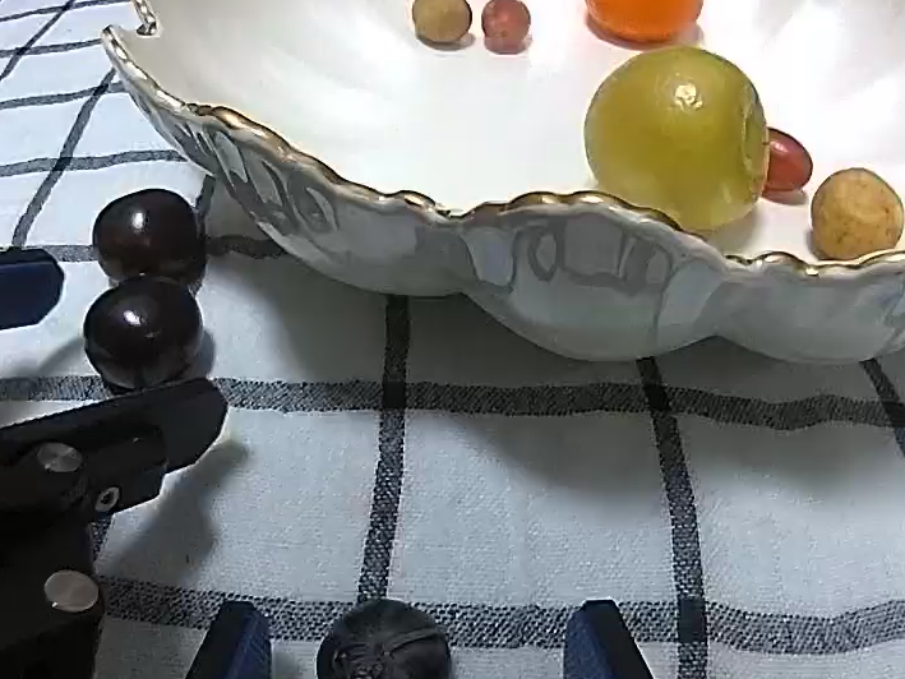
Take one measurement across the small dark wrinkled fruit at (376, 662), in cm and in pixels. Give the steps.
Physical size ≈ 2.2 cm
Opposite edges: (315, 662), (452, 662)
Size in pixels = 452 - 315 = 137 px
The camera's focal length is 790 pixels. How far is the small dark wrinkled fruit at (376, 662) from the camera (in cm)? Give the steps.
Depth = focal length * physical size / size in pixels = 790 * 2.2 / 137 = 12.7 cm
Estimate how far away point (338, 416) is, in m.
0.17
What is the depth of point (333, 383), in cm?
17.7
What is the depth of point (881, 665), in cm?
12.3
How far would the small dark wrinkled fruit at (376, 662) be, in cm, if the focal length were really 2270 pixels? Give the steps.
Depth = focal length * physical size / size in pixels = 2270 * 2.2 / 137 = 36.5 cm
